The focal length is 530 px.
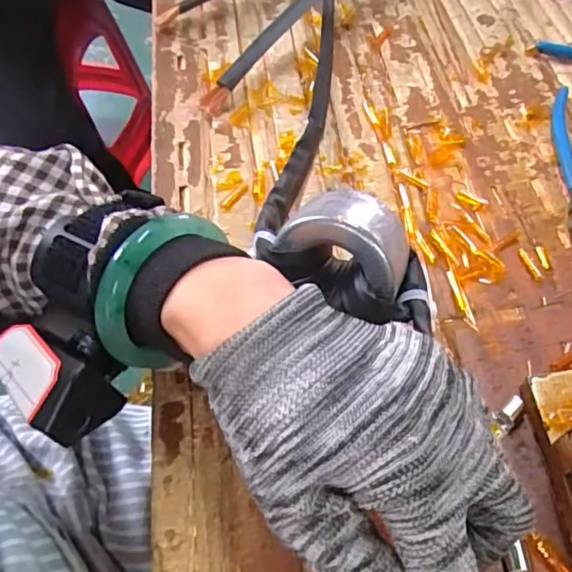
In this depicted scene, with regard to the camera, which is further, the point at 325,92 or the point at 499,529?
the point at 325,92

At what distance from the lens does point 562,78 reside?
15.25 inches

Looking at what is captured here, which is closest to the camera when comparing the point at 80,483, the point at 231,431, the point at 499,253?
the point at 231,431

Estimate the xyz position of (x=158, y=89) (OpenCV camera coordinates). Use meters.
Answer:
(-0.094, -0.149, 0.406)

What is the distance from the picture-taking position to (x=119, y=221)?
22.6cm

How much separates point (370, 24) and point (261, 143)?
6.51 inches

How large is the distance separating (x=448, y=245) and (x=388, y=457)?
0.195 m

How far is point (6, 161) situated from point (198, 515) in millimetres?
183

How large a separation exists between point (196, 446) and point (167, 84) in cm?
27.1

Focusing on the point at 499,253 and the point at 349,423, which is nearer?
the point at 349,423

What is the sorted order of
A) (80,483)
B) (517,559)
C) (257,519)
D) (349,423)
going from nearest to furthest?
(349,423) → (517,559) → (257,519) → (80,483)

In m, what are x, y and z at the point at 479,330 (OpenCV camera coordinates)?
(0.110, 0.025, 0.292)

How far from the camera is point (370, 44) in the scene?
419 millimetres

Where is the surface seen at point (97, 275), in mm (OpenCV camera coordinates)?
(-73, -5, 223)

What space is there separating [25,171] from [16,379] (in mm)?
91

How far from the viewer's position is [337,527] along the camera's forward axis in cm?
16.6

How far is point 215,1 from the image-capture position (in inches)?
17.73

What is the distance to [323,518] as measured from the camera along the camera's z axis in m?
0.166

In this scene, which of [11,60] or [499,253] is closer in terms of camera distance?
[499,253]

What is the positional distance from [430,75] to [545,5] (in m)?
0.156

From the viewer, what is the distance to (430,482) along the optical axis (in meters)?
0.156

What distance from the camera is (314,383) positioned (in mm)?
171

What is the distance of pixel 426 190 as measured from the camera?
13.50 inches
